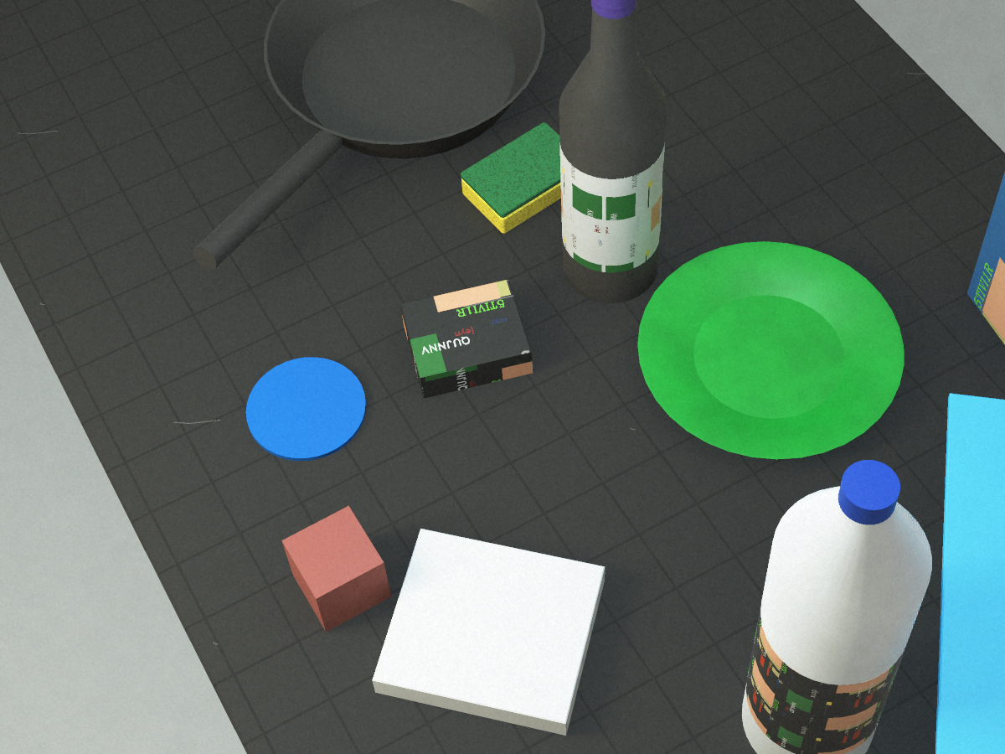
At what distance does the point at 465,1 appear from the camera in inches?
59.68

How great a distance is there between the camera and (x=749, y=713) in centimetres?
110.2

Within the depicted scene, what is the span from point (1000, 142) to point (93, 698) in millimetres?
1445

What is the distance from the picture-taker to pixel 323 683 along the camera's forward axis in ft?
3.83

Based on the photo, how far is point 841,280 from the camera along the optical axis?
1.32m

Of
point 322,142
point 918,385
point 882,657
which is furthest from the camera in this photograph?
point 322,142

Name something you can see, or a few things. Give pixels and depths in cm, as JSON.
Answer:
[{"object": "box", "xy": [491, 631], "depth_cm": 115.8}, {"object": "sponge", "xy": [516, 178], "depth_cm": 137.3}]

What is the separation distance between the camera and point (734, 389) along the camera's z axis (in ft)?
4.20

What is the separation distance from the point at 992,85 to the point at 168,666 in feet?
4.68

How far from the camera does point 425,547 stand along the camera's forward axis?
119.6 cm

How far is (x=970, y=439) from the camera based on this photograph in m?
1.12

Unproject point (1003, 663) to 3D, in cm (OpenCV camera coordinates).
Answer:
(30.6, 17.4, 103.5)

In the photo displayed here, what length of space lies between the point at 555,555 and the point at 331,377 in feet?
0.75

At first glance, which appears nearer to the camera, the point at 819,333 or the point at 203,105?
the point at 819,333

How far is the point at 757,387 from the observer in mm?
1279

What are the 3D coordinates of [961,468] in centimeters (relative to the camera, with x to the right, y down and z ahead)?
(30.1, 6.0, 111.1)

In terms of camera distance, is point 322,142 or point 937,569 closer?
point 937,569

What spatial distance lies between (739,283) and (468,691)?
40.1 cm
